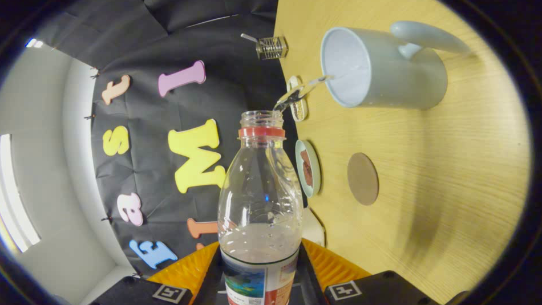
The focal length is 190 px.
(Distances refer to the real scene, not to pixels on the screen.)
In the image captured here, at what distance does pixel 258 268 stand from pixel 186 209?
90.9cm

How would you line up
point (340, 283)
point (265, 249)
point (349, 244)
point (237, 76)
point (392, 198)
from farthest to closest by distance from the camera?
point (237, 76)
point (349, 244)
point (392, 198)
point (265, 249)
point (340, 283)

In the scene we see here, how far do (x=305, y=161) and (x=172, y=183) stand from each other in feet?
2.271

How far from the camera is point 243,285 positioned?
0.093m

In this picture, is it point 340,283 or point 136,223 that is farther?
point 136,223

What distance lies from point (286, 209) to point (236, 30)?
1.111 m

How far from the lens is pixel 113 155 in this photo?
897 millimetres

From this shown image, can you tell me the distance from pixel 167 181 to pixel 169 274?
0.929 meters

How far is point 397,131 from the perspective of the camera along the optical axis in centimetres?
21.9

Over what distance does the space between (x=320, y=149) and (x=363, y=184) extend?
0.236 meters

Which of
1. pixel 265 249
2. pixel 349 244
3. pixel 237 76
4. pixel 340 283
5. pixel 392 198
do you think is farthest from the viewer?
pixel 237 76

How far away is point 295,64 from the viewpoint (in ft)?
1.980

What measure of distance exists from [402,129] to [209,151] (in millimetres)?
781

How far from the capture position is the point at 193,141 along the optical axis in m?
0.844

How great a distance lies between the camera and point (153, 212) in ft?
2.877

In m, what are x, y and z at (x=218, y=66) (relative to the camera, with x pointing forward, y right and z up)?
(0.831, -0.252, 0.508)

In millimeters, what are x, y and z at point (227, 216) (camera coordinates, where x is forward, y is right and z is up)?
(104, -26, -44)

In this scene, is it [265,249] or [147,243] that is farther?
[147,243]

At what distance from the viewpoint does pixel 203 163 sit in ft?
2.751

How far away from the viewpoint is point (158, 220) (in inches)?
34.41

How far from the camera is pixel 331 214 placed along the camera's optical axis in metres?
0.517

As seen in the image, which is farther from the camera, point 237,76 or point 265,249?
point 237,76

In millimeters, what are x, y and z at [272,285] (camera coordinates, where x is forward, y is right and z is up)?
(93, 3, -100)
